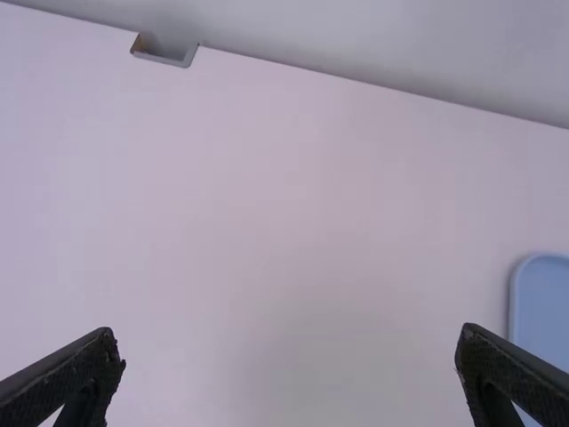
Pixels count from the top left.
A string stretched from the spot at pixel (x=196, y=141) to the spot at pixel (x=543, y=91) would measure 33.3 cm.
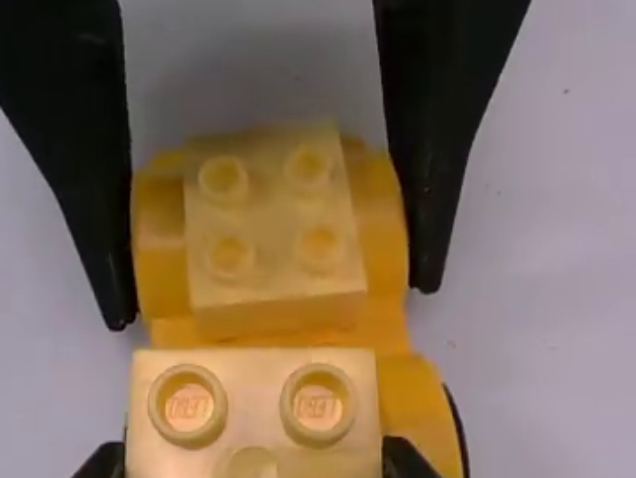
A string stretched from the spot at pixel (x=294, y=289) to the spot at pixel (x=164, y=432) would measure 4.5 cm.
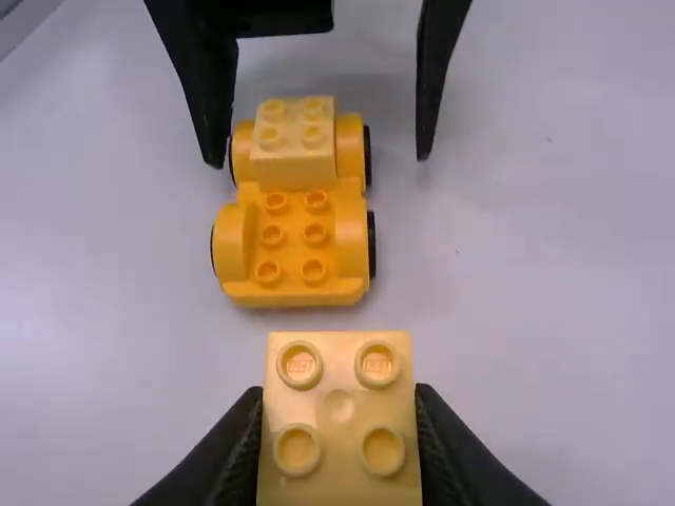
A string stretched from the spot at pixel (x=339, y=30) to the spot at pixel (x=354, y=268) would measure 19.2 cm.
